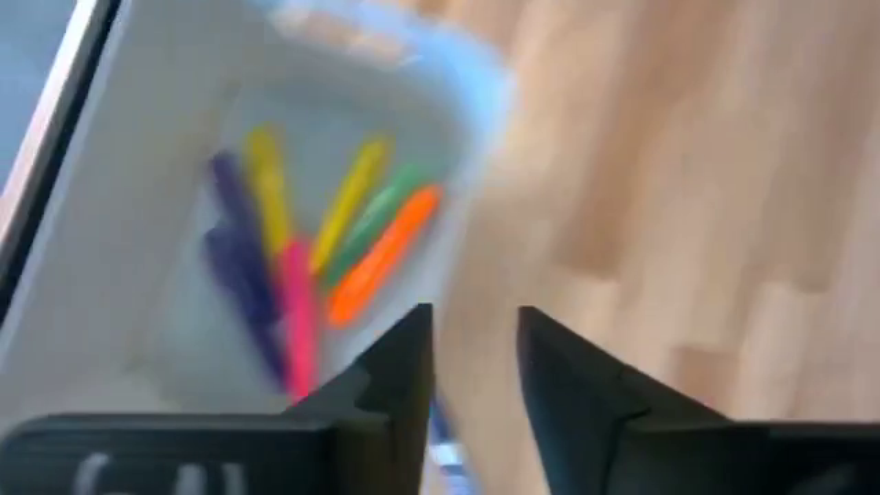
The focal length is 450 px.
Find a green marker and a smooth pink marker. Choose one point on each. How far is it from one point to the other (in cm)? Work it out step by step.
Green marker: at (380, 211), depth ~ 22.9 cm
Smooth pink marker: at (297, 304), depth ~ 21.8 cm
Difference across the image ~ 6.1 cm
Depth difference = 22.9 - 21.8 = 1.1 cm
Straight-line distance = sqrt(difference across the image**2 + depth difference**2) = sqrt(6.1**2 + 1.1**2) = 6.2 cm
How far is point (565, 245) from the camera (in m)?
0.24
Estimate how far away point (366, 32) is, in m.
0.24
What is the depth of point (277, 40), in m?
0.23
